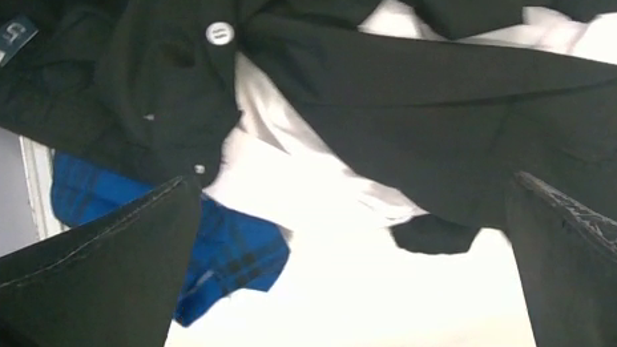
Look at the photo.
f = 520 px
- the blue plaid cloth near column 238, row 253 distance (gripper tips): 19.4 centimetres.
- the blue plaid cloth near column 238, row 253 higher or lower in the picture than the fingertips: Lower.
